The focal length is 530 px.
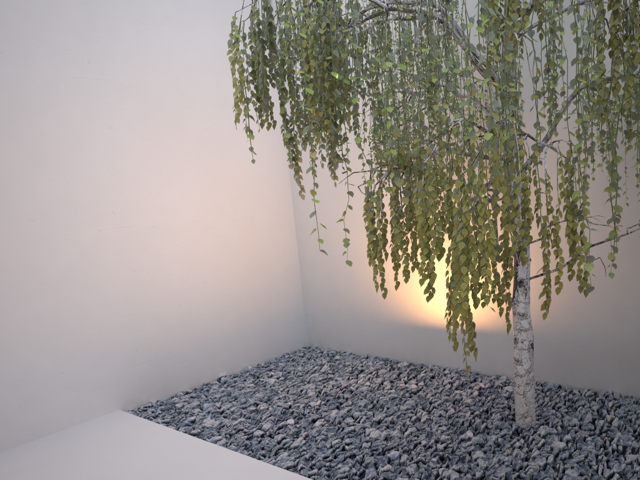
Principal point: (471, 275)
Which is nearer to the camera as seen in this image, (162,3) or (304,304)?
(162,3)

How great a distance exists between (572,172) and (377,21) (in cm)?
133

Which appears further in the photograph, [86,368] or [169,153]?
[169,153]

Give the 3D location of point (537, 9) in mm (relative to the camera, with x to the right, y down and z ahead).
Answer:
(201, -826, 1632)

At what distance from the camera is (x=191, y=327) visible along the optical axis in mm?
3650

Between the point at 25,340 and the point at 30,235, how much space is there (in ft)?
1.89

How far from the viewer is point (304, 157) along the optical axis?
4136 millimetres

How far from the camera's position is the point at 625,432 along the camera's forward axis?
2.56 m

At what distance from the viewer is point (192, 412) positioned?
322 cm

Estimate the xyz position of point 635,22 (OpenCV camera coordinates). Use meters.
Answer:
(0.50, -0.78, 1.61)

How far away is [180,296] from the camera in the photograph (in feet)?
11.7

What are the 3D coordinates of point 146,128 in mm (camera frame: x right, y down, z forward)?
(-2065, -937, 3347)

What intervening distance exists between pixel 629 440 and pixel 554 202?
136 centimetres

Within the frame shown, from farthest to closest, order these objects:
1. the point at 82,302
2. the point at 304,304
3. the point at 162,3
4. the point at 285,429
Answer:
the point at 304,304 > the point at 162,3 > the point at 82,302 > the point at 285,429

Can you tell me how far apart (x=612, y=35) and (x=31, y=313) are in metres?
3.25

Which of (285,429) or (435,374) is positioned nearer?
(285,429)

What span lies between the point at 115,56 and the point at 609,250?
3185 mm

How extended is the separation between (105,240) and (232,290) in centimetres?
91

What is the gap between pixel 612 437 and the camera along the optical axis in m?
2.56

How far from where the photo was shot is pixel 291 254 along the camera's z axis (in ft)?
14.2

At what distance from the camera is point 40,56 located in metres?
2.88

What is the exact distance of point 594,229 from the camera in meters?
1.55

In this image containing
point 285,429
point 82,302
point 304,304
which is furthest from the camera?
point 304,304
